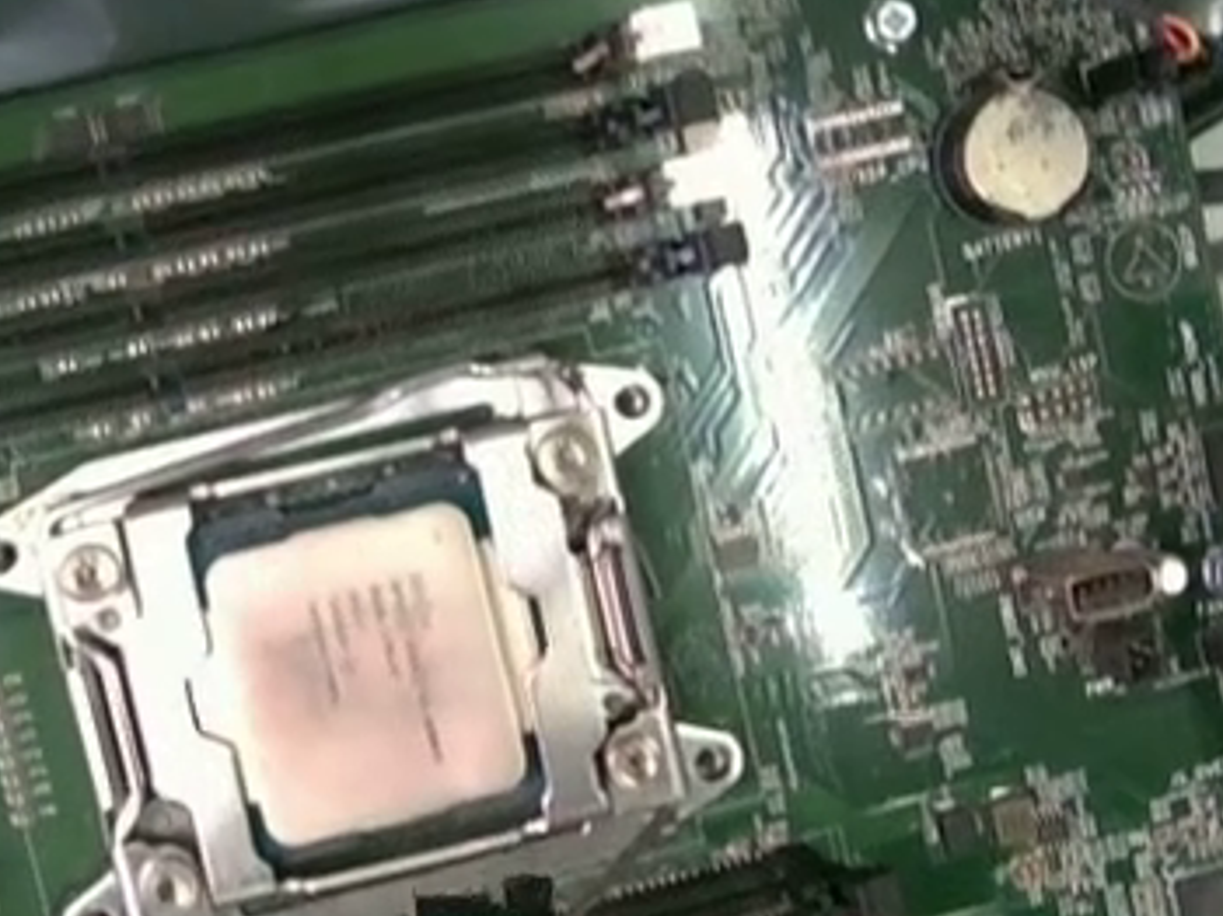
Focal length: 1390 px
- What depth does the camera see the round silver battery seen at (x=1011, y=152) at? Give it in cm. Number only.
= 20.5
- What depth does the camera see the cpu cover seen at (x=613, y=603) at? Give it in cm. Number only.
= 20.1
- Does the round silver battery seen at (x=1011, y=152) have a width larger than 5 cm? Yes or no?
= no
